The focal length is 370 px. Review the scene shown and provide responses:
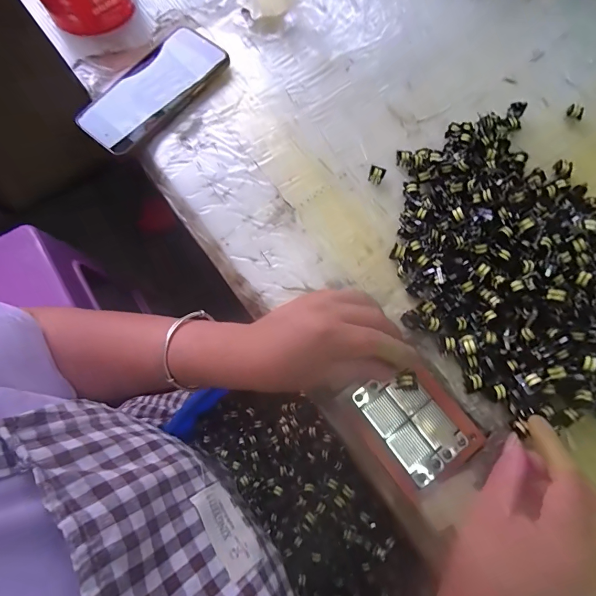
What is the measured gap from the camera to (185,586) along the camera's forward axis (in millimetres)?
198

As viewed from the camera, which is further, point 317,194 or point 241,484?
point 241,484

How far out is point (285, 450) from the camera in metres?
0.39

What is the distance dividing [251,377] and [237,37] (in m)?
0.39

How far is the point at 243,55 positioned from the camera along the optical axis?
406mm

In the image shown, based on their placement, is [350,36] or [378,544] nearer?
[378,544]

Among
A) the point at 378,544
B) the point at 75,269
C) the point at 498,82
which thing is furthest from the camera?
the point at 75,269

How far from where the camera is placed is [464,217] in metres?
0.30

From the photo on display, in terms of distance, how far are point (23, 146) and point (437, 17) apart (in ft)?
3.42

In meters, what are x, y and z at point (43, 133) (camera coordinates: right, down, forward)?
(-0.653, -0.423, 0.946)

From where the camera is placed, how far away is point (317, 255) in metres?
0.33

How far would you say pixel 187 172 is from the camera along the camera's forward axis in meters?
0.36

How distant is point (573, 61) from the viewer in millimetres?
410

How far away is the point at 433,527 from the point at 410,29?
0.50 m

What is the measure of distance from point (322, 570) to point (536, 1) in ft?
2.21

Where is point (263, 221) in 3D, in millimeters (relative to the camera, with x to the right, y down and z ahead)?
(-32, -71, 344)

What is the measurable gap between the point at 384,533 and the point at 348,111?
0.42 metres

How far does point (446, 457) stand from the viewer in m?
0.27

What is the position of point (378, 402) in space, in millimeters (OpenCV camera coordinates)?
(63, 81, 287)

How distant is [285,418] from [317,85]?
1.203ft

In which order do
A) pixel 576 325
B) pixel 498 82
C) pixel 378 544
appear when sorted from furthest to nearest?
1. pixel 498 82
2. pixel 378 544
3. pixel 576 325

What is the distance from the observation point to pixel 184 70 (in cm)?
40.0

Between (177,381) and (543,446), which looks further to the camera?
(177,381)
